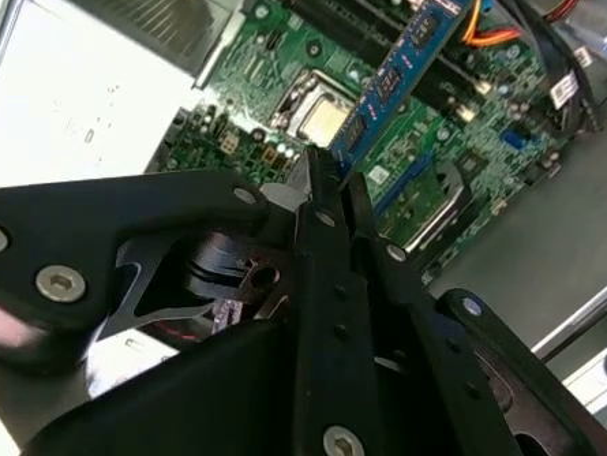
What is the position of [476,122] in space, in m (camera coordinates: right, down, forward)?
(0.126, -0.077, 0.395)

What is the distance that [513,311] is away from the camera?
0.373 meters

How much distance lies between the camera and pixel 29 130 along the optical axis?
24.8 centimetres

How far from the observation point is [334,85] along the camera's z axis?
14.87 inches

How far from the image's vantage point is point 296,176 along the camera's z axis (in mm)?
164

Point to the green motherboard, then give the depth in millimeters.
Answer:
(304, 62), 373 millimeters

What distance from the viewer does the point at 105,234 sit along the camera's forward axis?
0.086 meters

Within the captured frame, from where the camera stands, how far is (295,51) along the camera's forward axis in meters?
0.369

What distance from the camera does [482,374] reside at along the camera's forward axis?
9.5 centimetres

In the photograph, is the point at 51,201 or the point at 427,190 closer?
the point at 51,201

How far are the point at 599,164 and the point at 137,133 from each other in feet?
0.992

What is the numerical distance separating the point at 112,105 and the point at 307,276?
18.1cm

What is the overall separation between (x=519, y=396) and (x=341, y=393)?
49 mm

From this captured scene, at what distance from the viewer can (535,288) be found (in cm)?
36.5

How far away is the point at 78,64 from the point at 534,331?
29.2 centimetres

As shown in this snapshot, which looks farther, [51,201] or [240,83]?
[240,83]

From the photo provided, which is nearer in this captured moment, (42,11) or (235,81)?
(42,11)

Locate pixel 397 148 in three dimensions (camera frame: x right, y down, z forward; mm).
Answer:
(70, -60, 407)
